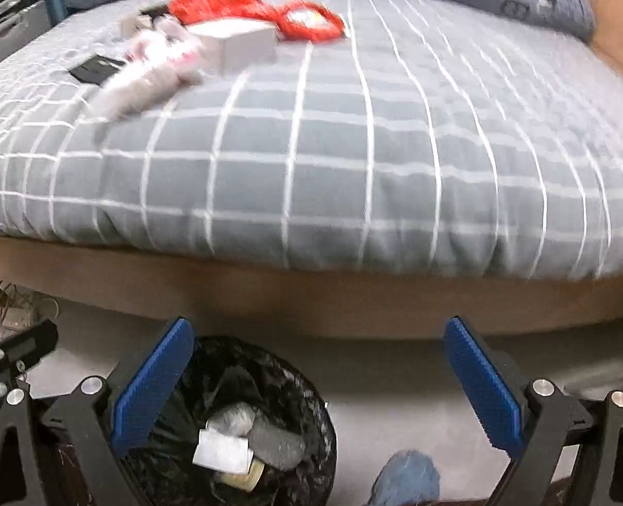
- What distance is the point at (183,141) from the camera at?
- ~19 centimetres
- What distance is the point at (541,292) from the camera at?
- ~28 centimetres
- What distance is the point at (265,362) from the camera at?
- ~36 centimetres
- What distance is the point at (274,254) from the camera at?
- ~20 centimetres
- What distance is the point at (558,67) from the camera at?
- ~36 centimetres
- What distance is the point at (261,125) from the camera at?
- ~19 centimetres
